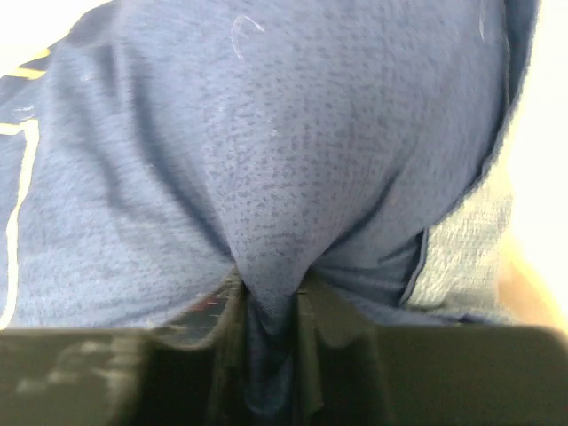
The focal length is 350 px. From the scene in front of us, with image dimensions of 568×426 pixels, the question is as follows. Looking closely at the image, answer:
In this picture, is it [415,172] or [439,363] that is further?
[415,172]

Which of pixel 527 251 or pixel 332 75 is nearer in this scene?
pixel 332 75

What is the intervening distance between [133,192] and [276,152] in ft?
0.368

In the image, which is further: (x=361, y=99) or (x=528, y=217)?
(x=528, y=217)

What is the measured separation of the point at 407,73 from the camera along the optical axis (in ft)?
0.464

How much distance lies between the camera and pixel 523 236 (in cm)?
20.2

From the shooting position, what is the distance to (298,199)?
4.85 inches

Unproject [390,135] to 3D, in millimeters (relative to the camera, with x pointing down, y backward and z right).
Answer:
(-31, -141, 47)

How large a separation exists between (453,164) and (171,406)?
161 millimetres

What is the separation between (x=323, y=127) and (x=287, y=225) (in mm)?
41

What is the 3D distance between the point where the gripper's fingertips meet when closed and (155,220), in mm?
79

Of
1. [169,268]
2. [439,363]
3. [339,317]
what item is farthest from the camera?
[169,268]

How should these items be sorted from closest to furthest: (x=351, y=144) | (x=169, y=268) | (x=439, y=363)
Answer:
1. (x=439, y=363)
2. (x=351, y=144)
3. (x=169, y=268)

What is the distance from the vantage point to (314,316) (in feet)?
0.263

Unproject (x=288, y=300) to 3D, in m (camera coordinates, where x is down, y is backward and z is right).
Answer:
(0.030, -0.113, 0.004)

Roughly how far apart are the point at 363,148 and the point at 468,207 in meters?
0.075

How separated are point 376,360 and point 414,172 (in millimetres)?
129

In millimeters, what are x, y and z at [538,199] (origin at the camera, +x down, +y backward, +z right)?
(-6, -197, 154)

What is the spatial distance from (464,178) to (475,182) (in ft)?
0.033

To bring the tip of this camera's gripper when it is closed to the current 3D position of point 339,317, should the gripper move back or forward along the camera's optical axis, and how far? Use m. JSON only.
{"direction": "back", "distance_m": 0.068}

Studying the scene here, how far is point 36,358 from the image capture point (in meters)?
0.030

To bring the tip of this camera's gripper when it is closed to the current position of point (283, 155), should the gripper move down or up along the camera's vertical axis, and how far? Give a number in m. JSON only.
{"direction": "up", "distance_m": 0.040}

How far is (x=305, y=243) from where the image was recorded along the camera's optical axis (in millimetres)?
121

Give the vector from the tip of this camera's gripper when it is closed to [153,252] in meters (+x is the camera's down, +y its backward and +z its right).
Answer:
(0.003, -0.037, -0.062)

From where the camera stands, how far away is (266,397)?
0.104m

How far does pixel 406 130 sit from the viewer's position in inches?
5.69

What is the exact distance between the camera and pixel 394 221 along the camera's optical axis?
0.506ft
